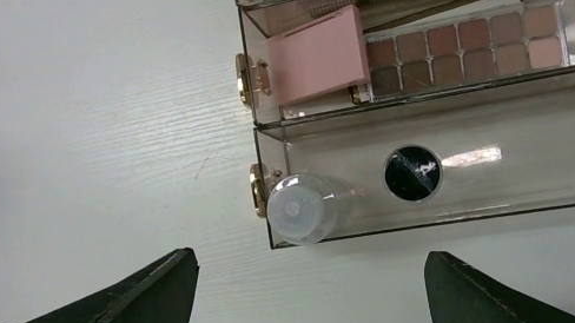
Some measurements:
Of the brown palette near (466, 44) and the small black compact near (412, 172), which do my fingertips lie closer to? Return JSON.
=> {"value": "small black compact"}
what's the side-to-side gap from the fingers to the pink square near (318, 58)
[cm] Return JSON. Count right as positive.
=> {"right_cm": 0.6}
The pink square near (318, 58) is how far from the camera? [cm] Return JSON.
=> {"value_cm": 32.2}
